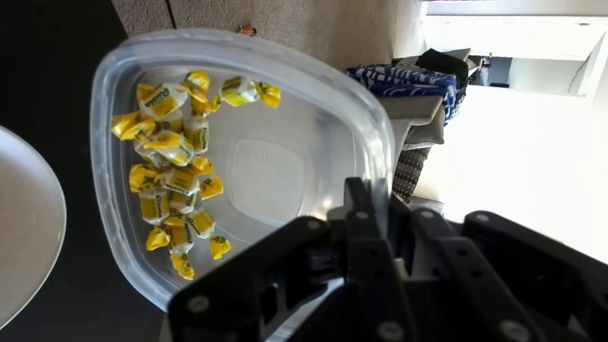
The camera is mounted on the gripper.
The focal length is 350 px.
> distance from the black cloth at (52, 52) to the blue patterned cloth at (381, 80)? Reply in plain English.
The distance is about 265.3 cm.
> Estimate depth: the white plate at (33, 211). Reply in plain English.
Around 25.6 cm.
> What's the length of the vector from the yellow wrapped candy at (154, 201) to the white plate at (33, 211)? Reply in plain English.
Estimated: 13.6 cm.
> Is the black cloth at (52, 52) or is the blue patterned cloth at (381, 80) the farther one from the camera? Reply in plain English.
It's the blue patterned cloth.
